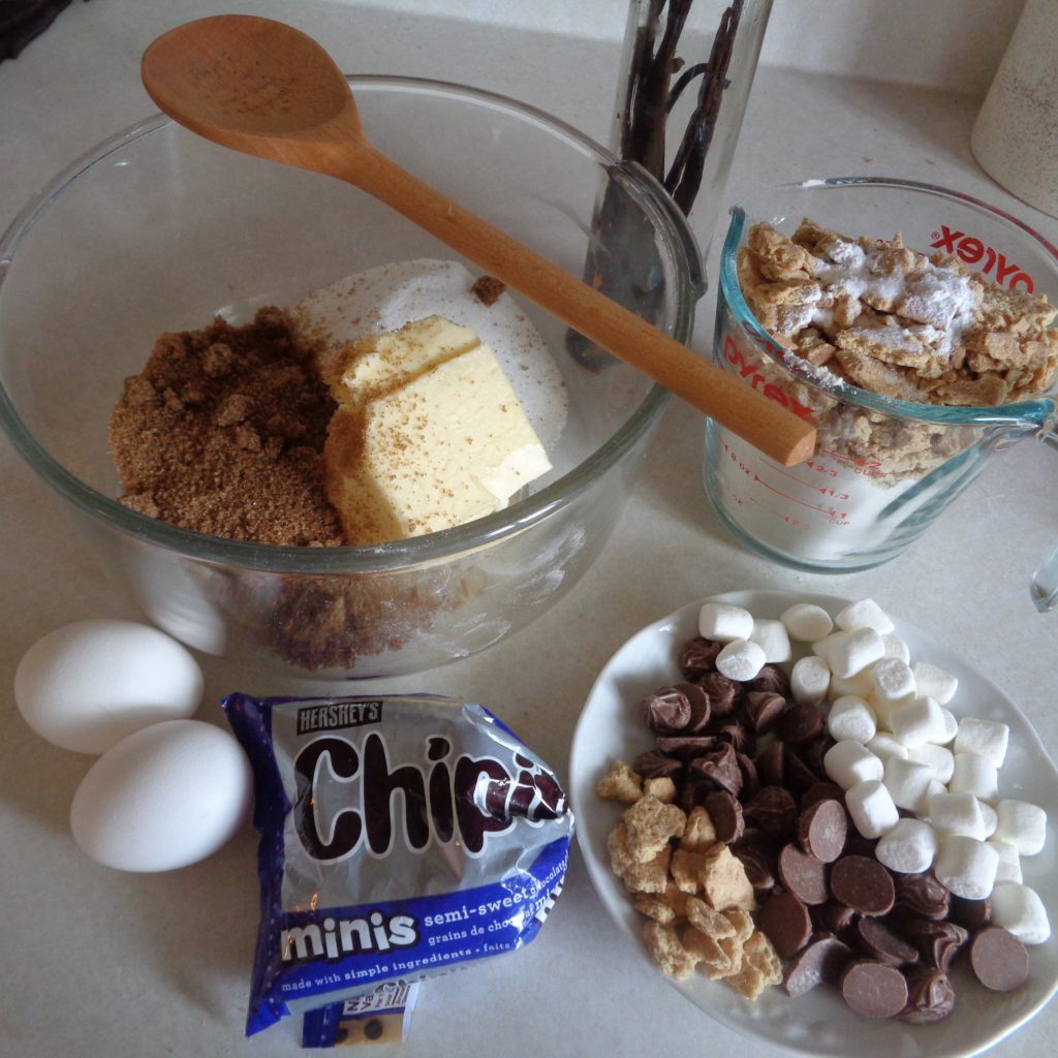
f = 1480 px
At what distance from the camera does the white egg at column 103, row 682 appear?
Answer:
47.0 centimeters
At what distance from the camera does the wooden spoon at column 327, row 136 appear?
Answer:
50.8 centimeters
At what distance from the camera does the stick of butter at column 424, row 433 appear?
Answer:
50.9 centimeters
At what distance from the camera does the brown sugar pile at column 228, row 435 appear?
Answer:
53.6 centimeters
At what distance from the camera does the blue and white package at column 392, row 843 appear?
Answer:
45.4 centimeters
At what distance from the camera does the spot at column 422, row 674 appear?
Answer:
52.5 centimeters
